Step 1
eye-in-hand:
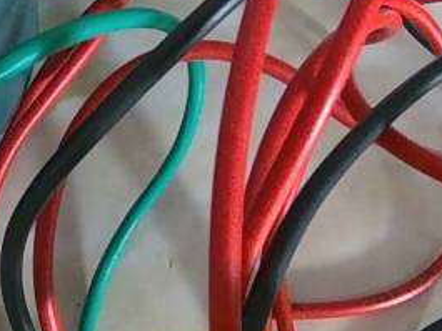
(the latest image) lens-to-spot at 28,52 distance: 10 centimetres.
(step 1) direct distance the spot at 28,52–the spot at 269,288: 5 centimetres.
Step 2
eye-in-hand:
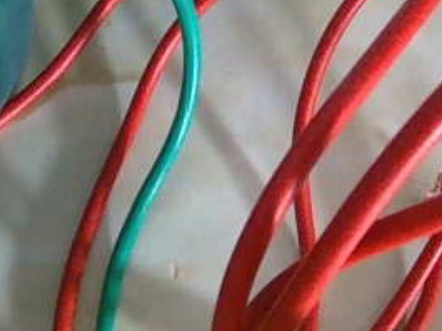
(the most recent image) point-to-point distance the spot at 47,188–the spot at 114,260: 2 centimetres.
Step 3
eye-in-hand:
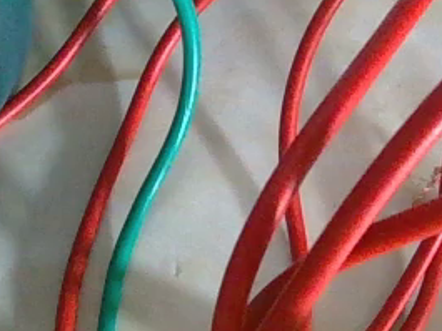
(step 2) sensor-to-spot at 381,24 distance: 14 centimetres.
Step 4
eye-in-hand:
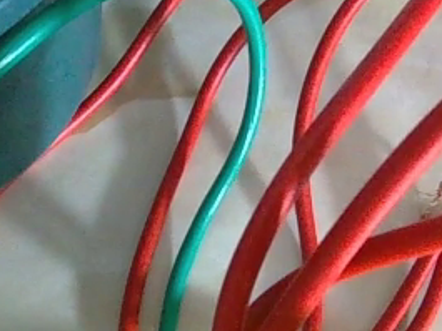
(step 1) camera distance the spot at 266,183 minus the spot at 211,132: -7 centimetres.
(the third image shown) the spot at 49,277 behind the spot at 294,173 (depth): 5 centimetres.
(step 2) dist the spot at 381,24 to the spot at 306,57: 2 centimetres.
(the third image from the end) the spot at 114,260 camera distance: 12 centimetres.
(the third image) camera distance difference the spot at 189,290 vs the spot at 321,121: 5 centimetres.
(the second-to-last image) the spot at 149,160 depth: 13 centimetres.
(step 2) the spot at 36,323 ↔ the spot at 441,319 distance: 7 centimetres.
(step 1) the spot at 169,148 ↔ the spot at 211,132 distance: 1 centimetre.
